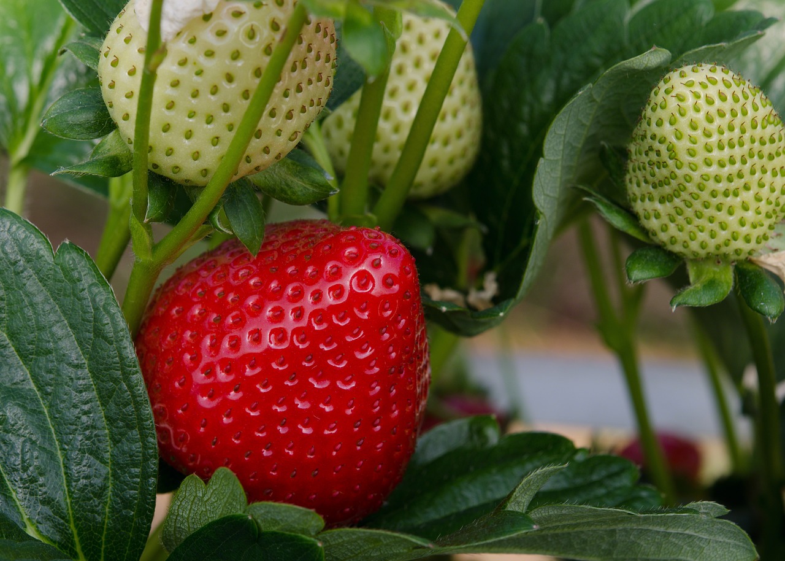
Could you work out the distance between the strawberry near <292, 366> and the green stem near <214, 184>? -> 2.7 centimetres.
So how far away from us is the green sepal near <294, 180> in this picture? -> 15.5 centimetres.
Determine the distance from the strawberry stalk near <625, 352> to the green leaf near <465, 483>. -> 7.9 centimetres.
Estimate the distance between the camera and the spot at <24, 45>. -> 20.3 centimetres.
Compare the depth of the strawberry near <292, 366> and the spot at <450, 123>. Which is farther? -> The spot at <450, 123>.
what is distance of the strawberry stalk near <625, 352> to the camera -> 24.7 centimetres.
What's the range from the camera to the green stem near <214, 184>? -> 13.8 centimetres.
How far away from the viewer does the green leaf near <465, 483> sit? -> 17.8 centimetres.
